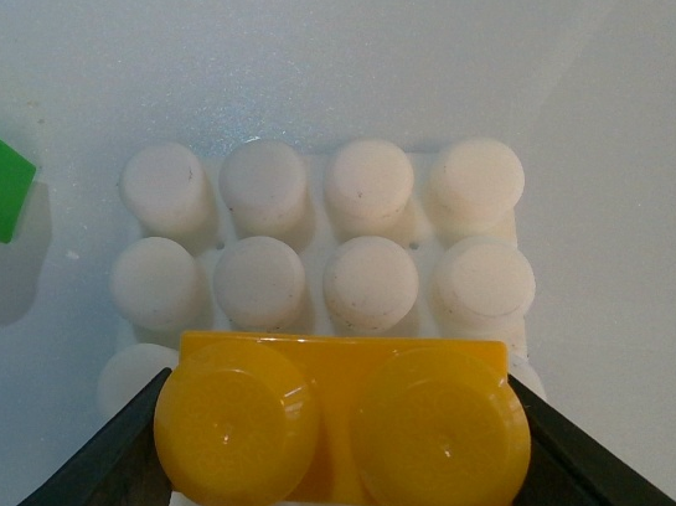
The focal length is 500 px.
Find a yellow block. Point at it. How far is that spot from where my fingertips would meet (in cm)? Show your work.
Where the fingertips would meet: at (327, 385), depth ≈ 10.2 cm
Yellow block: at (411, 427), depth ≈ 7.1 cm
Forward = object depth - fingertip depth = 7.1 - 10.2 = -3.1 cm
Right of the fingertips ≈ 0.9 cm
Down from the fingertips ≈ 0.0 cm
Distance = sqrt(forward^2 + right^2 + down^2) = sqrt((-3.1)^2 + 0.9^2 + 0.0^2) = 3.2 cm
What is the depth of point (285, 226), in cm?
14.9
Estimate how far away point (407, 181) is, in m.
0.144
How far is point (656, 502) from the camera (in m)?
0.066
